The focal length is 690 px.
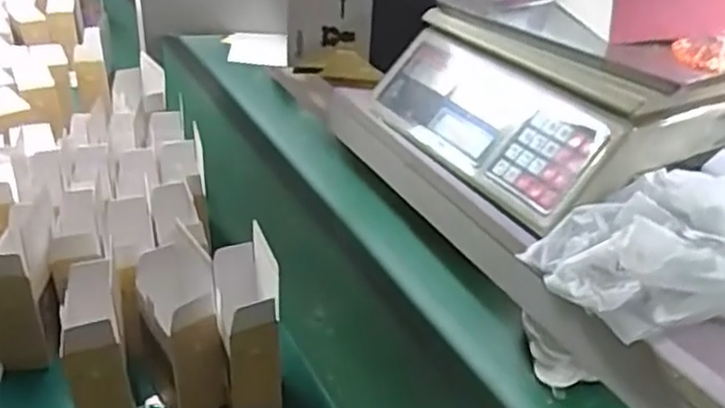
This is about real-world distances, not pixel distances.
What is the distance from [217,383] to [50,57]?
0.928 metres

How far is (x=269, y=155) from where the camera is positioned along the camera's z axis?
1.555m

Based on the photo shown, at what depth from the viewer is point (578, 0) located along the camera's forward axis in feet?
2.477

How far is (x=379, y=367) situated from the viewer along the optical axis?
3.355 feet

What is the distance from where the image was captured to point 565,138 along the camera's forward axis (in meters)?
0.532

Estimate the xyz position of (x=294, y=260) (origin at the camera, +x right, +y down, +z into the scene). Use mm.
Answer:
(-121, 100, 1243)

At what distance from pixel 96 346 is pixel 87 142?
43.6 centimetres

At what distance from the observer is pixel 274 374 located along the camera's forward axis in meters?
0.887

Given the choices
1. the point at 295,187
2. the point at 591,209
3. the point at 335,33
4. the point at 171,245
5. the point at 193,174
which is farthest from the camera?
the point at 295,187

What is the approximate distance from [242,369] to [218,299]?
0.315 ft

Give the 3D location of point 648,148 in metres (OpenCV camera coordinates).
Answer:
(0.219, -0.042, 0.520)

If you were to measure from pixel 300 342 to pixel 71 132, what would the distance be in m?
0.513

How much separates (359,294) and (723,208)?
2.500 ft

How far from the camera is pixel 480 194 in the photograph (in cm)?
55.9

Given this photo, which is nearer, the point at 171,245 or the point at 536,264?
the point at 536,264

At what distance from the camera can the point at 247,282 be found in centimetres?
85.8

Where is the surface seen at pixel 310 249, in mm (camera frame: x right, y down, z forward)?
(-98, 86, 1324)

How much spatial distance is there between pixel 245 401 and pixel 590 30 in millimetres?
621

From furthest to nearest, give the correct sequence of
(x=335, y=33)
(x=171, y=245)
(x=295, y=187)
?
(x=295, y=187), (x=171, y=245), (x=335, y=33)

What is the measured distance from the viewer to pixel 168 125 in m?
1.249

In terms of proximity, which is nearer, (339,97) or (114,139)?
(339,97)

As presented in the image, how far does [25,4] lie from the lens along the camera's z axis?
173.3 cm

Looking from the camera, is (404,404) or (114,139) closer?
(404,404)
